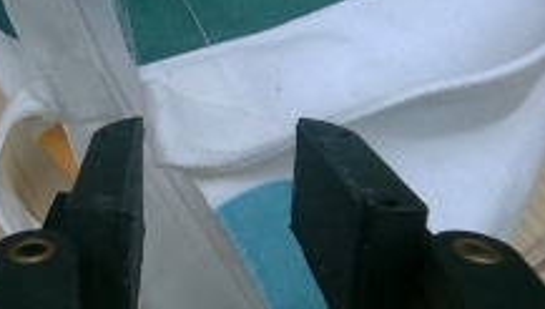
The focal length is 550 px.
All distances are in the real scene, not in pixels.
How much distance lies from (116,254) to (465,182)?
5.39 inches

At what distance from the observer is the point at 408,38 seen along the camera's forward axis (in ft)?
0.647

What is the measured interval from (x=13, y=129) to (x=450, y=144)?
0.165 metres

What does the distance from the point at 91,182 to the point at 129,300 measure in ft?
0.059

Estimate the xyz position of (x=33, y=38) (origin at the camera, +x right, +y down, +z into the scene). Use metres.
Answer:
(-0.098, -0.048, 0.211)

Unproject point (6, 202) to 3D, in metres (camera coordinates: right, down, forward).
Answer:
(-0.102, 0.019, 0.198)

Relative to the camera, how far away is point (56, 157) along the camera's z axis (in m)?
0.202

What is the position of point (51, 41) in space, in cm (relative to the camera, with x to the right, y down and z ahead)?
(-9.1, -4.7, 21.3)

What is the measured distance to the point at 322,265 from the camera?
92 millimetres

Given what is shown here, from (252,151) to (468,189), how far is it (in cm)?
7.1

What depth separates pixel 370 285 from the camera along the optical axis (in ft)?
0.262

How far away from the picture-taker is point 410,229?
7.8 centimetres

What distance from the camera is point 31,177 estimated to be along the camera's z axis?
0.683 feet

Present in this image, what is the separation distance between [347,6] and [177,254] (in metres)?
0.104

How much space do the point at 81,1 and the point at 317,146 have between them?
0.171 meters

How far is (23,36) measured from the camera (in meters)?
0.211

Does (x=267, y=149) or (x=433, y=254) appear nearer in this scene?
(x=433, y=254)

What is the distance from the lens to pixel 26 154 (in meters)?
0.211

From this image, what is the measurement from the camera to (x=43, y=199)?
206 millimetres
